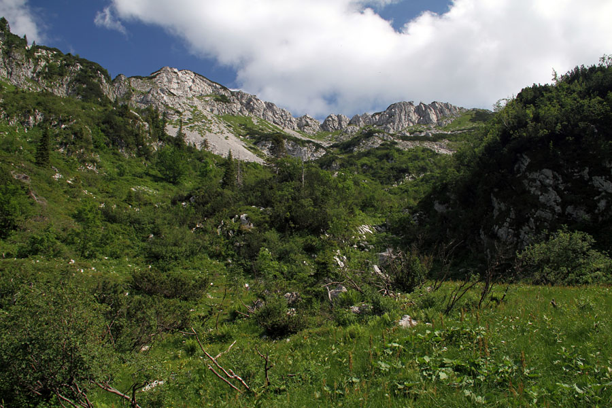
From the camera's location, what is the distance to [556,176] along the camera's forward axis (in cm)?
1719

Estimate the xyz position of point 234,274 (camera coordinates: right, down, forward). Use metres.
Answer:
(-4.84, 4.79, 17.67)

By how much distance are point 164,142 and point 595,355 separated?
60242mm

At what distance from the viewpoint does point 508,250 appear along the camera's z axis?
15992 mm

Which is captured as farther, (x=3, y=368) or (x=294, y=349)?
(x=294, y=349)

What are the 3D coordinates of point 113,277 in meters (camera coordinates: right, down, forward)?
(-11.13, 4.24, 15.05)

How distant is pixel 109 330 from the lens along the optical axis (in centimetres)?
620

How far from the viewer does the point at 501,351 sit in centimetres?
393

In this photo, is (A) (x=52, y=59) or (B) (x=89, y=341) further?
(A) (x=52, y=59)

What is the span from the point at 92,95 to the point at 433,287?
8285cm

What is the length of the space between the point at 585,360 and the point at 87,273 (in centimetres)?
1972

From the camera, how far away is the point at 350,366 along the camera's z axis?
4086 mm

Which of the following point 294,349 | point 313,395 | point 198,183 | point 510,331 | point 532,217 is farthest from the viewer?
point 198,183

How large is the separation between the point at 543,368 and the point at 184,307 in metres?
11.9

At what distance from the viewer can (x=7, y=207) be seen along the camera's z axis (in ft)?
57.7

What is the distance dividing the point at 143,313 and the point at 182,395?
5895 mm

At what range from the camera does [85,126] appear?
37875 mm

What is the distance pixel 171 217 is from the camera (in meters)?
24.8

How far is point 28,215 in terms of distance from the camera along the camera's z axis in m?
19.0

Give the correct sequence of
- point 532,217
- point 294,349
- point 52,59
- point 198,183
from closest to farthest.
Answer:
point 294,349 < point 532,217 < point 198,183 < point 52,59

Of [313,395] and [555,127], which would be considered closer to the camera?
[313,395]

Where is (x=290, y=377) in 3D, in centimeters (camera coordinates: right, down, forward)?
(-28, 299, 449)

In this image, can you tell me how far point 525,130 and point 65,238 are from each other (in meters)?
34.7
